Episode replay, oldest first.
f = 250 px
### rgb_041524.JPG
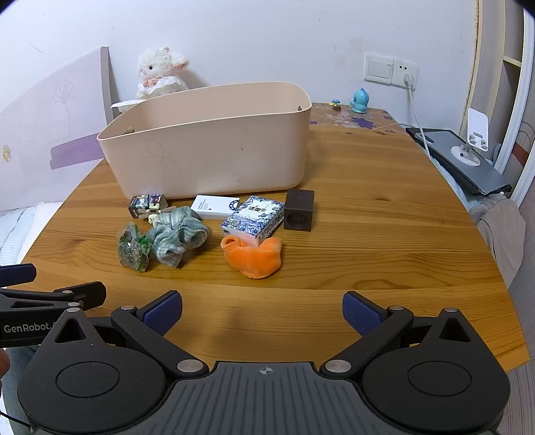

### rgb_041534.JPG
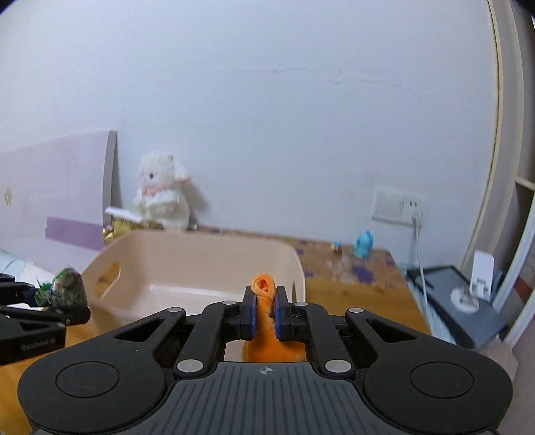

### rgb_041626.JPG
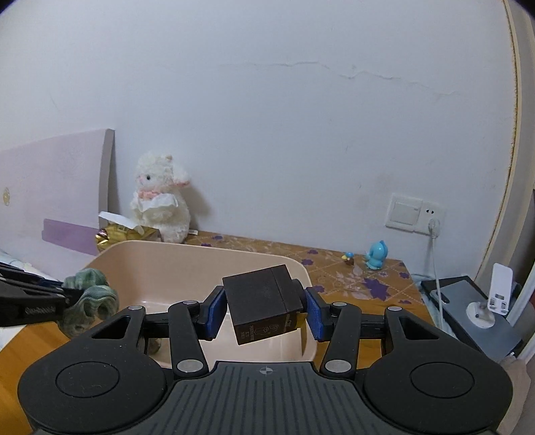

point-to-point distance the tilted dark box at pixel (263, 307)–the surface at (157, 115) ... 62.4 centimetres
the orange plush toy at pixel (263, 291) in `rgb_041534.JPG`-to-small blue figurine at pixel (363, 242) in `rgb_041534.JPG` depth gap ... 46.6 centimetres
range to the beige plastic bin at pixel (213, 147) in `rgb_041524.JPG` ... 27.2 centimetres
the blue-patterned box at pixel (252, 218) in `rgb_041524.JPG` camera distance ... 26.7 centimetres
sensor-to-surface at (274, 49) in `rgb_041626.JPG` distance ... 48.6 centimetres
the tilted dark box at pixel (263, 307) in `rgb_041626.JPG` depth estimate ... 11.7 centimetres
